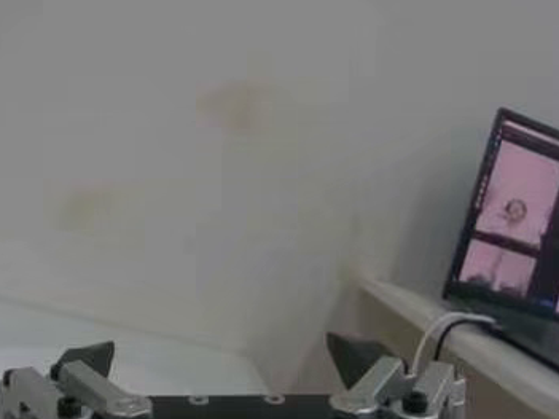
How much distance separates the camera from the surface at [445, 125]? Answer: Approximately 77.7 cm.
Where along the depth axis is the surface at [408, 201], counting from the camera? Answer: Approximately 77.9 cm.
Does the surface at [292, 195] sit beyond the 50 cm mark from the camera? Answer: Yep.
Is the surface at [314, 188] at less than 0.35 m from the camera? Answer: Nope.
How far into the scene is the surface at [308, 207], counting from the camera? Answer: Approximately 73.1 cm.
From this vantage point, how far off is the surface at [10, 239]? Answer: Approximately 60.9 cm.
